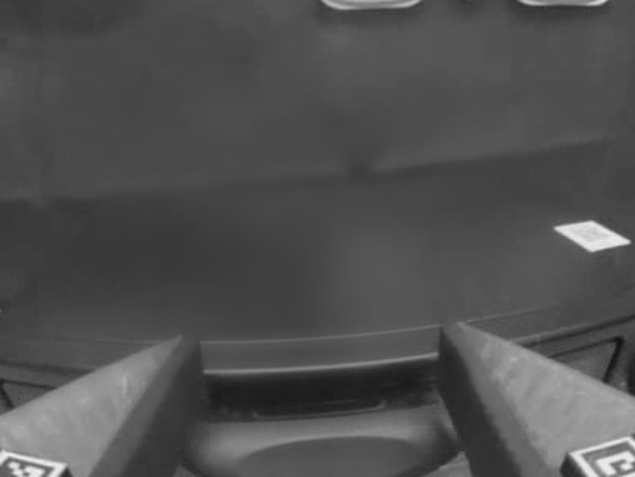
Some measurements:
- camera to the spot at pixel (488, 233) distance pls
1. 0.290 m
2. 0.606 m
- 1
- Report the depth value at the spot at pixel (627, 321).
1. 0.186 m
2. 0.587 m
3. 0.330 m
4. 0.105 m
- 1
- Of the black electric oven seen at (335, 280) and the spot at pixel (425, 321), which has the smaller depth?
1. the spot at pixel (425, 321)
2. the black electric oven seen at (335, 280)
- 1
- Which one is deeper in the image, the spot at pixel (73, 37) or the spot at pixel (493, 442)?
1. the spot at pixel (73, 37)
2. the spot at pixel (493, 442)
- 1
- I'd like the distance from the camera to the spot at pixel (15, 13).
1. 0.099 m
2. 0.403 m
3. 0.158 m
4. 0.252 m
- 2
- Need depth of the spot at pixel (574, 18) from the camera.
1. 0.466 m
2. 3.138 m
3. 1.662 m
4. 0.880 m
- 1
